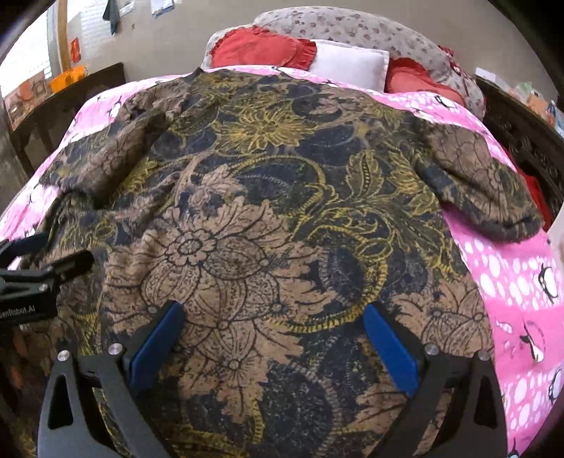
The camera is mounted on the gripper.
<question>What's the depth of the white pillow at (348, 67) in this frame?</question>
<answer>approx. 51.1 centimeters</answer>
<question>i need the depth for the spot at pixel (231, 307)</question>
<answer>approx. 11.0 centimeters</answer>
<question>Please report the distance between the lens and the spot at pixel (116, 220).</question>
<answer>approx. 13.8 centimeters</answer>
